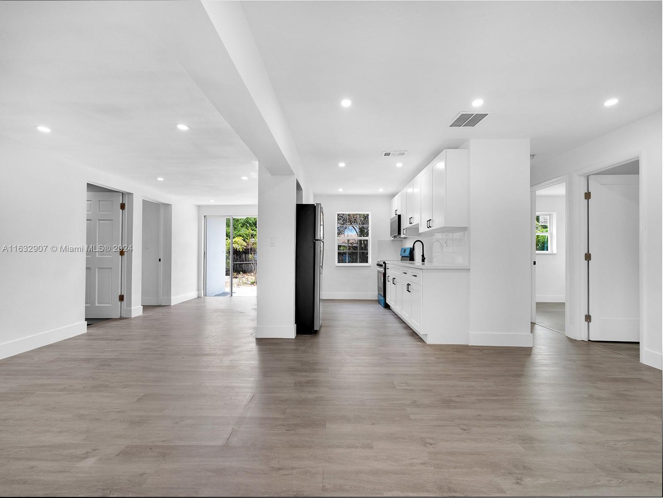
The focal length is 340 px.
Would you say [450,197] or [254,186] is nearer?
[450,197]

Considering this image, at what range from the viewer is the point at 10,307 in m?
3.69

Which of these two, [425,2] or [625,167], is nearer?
[425,2]

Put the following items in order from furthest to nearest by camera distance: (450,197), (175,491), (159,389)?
(450,197), (159,389), (175,491)

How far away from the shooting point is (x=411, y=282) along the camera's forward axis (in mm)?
4613

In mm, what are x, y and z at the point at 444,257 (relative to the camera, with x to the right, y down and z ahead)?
(1674, 126, 5043)

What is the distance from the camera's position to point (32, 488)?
5.03 ft

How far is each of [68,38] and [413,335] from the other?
4354mm

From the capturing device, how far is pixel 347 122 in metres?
3.47

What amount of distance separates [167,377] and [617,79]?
435cm

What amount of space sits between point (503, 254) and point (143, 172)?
5.25m

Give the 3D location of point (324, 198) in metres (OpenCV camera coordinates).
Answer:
(-0.16, -1.20, 8.06)

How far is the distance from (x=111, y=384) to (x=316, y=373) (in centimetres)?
169

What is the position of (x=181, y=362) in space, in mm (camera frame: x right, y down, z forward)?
(-1477, 1121, 3342)

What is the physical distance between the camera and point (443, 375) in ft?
9.79

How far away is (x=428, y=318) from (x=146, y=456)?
10.3 feet

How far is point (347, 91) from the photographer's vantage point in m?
2.80

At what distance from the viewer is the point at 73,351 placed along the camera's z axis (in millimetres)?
3797

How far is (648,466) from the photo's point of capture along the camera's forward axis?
5.58ft

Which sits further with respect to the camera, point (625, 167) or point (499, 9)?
point (625, 167)

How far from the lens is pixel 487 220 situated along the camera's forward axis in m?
3.90

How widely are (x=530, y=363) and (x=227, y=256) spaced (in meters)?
8.06

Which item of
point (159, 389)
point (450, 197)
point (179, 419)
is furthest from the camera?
point (450, 197)
